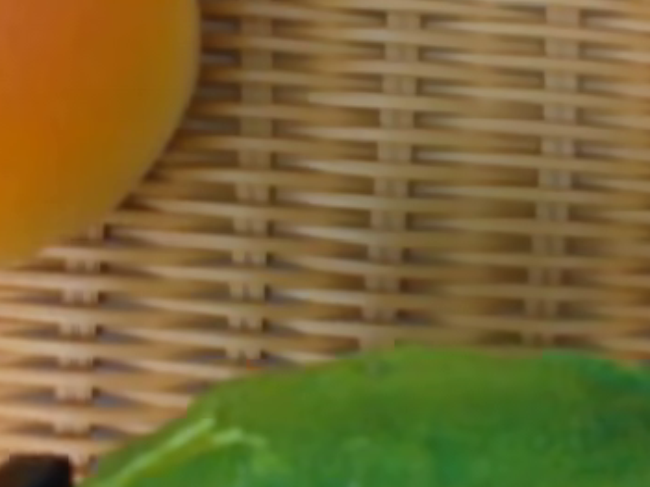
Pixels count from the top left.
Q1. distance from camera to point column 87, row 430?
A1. About 18.9cm.

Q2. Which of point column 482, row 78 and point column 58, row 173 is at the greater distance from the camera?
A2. Point column 482, row 78 is further away.

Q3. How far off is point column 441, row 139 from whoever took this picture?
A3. I'd say 18.2cm.

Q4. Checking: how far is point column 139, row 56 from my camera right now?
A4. The camera is 15.6cm from point column 139, row 56.

